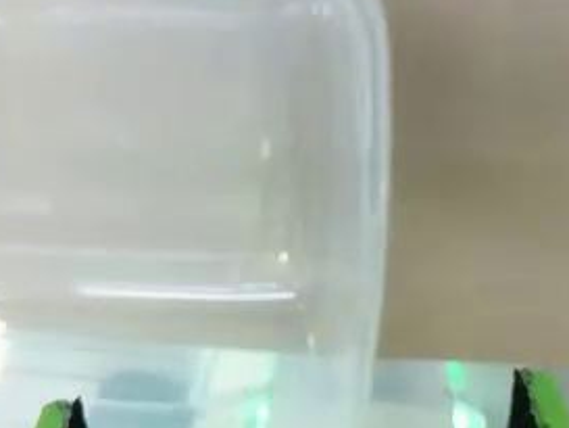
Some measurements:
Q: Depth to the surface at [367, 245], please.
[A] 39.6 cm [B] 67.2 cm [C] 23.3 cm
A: C
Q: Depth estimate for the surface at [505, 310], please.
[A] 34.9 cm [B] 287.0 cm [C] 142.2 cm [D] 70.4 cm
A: A
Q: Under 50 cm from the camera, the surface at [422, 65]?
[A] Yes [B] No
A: A
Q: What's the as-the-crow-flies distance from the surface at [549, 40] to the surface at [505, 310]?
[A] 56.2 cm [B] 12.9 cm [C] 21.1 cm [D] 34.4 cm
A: B
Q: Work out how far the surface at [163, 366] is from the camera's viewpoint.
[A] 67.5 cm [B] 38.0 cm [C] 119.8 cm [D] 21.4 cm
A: B
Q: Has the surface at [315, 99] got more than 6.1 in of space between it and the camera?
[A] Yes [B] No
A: A
